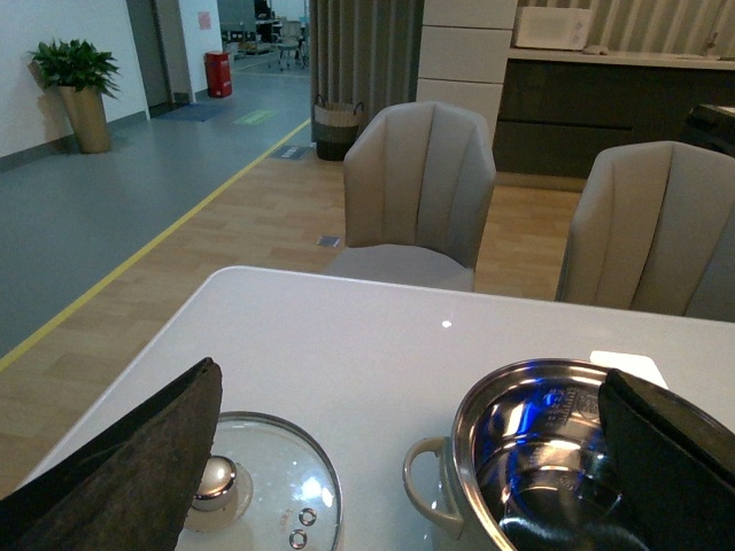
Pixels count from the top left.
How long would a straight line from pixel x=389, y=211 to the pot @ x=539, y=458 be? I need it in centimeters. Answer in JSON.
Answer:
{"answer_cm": 120.8}
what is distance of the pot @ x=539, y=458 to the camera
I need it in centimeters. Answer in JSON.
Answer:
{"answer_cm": 43.0}
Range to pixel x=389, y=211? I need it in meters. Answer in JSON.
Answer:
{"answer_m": 1.565}
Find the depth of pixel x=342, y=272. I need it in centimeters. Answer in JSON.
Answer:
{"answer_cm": 144.2}
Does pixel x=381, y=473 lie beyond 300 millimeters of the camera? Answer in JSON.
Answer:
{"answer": true}
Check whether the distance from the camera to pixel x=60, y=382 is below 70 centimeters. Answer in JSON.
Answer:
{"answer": false}
